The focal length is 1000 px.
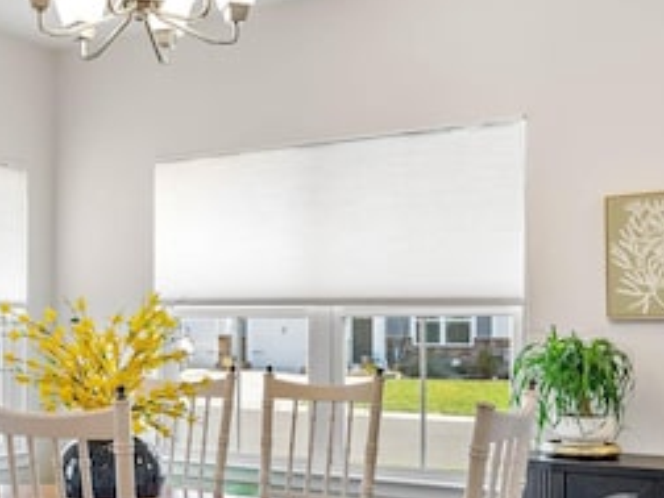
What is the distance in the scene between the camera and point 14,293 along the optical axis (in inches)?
195

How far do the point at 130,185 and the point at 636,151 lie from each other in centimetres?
237

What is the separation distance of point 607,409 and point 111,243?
2567 millimetres

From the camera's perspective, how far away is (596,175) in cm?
405

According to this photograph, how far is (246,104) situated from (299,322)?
3.47 ft

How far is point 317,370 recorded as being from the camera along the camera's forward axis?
4519 mm

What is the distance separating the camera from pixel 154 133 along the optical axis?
5000 mm

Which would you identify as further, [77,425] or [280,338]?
[280,338]

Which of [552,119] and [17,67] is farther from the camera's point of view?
[17,67]

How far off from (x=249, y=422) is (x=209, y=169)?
123 cm

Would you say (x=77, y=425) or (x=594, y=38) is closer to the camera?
(x=77, y=425)

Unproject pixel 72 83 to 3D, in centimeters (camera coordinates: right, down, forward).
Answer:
(-137, -87, 526)

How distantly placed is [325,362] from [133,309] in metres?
1.10

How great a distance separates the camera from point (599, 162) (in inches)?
160

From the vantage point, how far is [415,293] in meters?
4.32

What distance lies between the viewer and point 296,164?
4.64 metres

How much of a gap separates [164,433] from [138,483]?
179 mm

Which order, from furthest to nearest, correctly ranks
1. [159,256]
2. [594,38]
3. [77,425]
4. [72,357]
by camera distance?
1. [159,256]
2. [594,38]
3. [72,357]
4. [77,425]

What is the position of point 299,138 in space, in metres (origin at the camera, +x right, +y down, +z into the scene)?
(-0.16, -0.49, 4.64)

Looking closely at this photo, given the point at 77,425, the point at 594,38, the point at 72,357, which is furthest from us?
the point at 594,38

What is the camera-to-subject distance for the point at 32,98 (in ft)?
16.9

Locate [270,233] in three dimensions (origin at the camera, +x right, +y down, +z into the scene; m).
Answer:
(-0.29, -0.07, 4.69)

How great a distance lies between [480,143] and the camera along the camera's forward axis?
4.27 m
